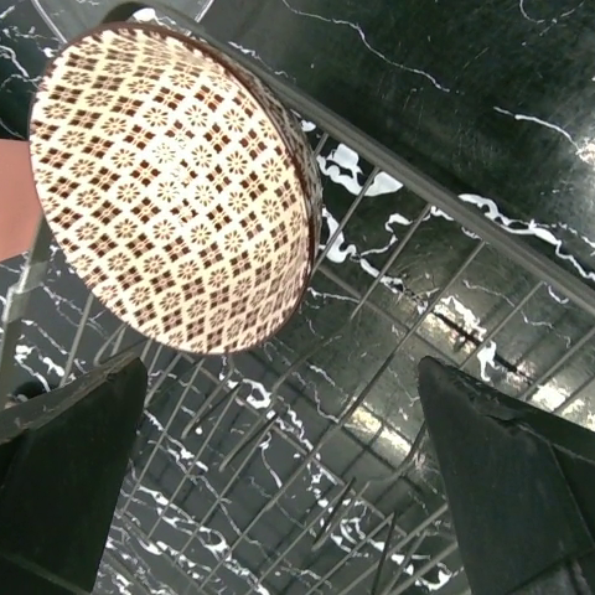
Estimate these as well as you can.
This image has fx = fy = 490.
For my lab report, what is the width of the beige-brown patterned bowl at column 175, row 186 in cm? 11.1
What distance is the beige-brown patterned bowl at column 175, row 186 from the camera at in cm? 21.3
